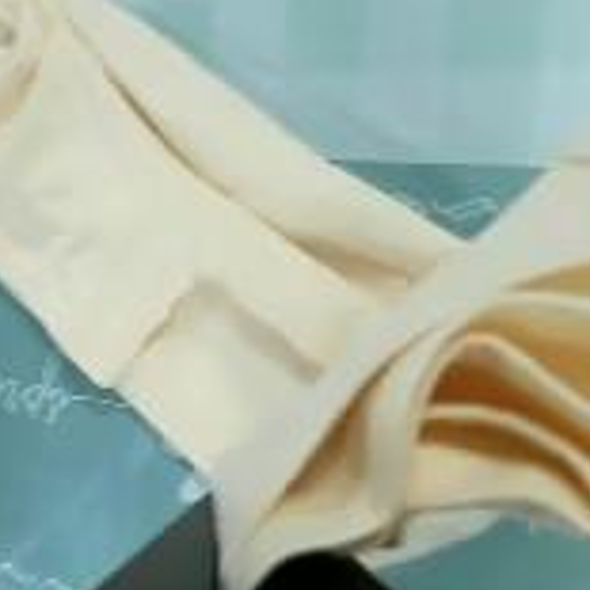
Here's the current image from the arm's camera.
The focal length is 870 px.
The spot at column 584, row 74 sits 0.39m from the camera.
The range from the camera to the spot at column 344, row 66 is 0.43m.
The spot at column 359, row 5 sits 0.43m from the camera.
